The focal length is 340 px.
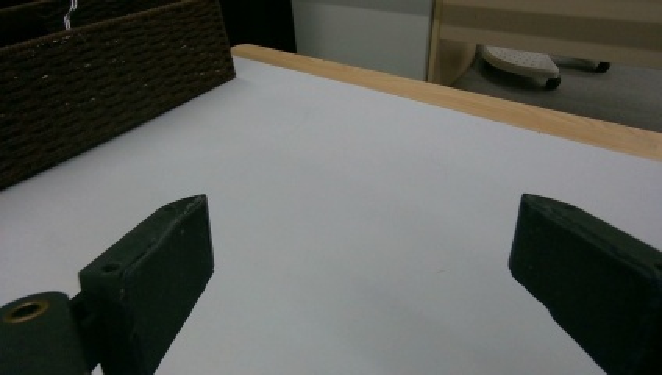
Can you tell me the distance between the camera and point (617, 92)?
153.2 centimetres

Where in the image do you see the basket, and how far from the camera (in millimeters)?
[110,86], 399 millimeters

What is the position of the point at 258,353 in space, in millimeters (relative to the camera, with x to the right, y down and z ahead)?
(-44, 103, 208)

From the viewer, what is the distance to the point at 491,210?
0.282 meters

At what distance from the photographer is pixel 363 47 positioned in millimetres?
1592

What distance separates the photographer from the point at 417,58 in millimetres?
1468

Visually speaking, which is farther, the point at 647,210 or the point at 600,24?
the point at 600,24

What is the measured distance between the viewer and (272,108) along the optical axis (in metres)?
0.448

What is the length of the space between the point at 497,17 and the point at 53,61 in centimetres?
135.6

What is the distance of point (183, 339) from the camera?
0.717 ft

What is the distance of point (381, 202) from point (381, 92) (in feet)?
0.689

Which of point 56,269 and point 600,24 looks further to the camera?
point 600,24

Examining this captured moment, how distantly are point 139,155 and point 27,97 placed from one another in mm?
116

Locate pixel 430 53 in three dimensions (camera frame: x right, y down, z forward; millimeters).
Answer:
(424, -566, 1439)

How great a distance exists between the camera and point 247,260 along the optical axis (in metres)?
0.263

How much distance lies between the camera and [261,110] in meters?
0.446

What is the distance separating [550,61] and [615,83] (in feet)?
1.055

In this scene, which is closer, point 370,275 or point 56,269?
point 370,275
